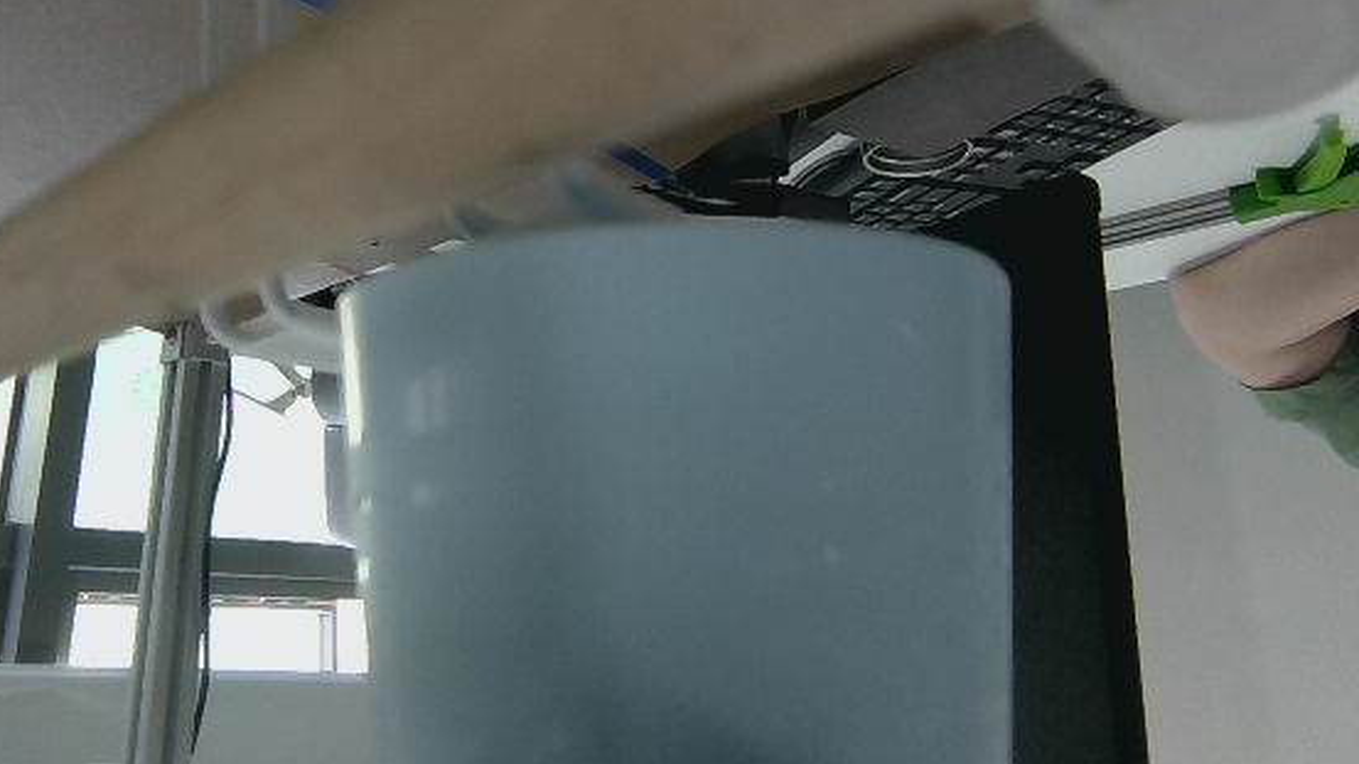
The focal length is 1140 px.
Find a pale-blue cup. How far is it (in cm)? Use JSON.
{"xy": [686, 551], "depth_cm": 10.1}
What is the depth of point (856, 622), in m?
0.105
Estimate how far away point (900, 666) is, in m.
0.107
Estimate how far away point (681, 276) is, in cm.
10.3
